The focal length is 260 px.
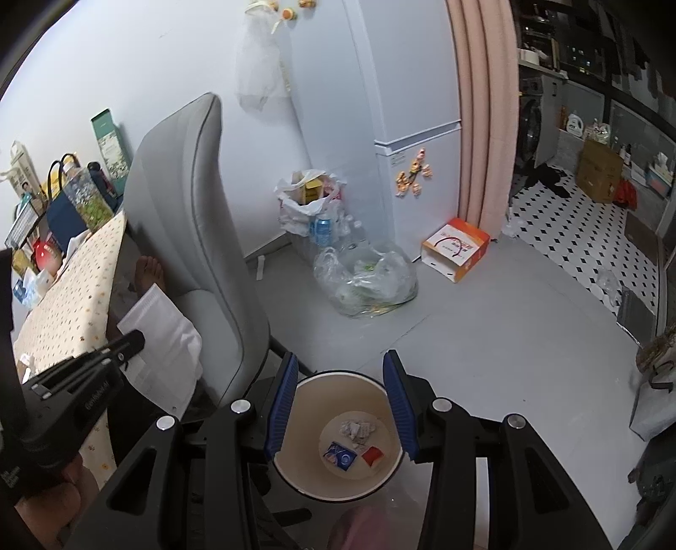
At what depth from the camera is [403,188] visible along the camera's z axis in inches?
32.34

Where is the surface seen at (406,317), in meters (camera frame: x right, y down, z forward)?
(0.265, 0.106, 0.970)

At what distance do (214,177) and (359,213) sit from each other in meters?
0.81

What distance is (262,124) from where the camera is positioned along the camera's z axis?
0.92 metres

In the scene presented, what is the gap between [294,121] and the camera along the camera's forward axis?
3.241 ft

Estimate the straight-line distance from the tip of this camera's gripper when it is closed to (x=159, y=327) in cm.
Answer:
17.3

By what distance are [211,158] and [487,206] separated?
3.524 ft

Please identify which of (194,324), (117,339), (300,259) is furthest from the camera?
(300,259)

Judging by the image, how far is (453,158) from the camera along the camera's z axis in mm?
886

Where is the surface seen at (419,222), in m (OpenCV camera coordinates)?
(0.328, -0.271, 0.983)

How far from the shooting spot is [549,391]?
63.7 centimetres

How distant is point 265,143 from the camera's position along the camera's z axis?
98.8cm

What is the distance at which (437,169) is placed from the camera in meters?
0.87

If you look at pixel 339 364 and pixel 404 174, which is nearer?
pixel 404 174

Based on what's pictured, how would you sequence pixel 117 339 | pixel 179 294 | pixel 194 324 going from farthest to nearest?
pixel 179 294 > pixel 194 324 > pixel 117 339

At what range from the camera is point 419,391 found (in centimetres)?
8.2

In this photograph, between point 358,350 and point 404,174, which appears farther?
point 358,350

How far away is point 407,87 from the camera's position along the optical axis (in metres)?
0.58

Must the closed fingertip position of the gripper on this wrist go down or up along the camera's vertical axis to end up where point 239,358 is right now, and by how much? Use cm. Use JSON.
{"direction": "down", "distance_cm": 10.4}

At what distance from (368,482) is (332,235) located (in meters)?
0.82

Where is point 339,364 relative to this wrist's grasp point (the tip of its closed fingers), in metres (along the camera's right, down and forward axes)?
(0.004, 0.230, 0.774)

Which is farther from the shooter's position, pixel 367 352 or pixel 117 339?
pixel 367 352

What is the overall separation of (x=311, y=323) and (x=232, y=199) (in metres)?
0.66

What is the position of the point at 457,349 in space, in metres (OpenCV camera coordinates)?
(0.428, 0.213, 0.839)

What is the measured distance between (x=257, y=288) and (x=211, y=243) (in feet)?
3.01

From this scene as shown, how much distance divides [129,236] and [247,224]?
0.69 meters

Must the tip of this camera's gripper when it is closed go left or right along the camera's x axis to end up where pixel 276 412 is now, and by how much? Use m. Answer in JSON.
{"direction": "left", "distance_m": 0.021}
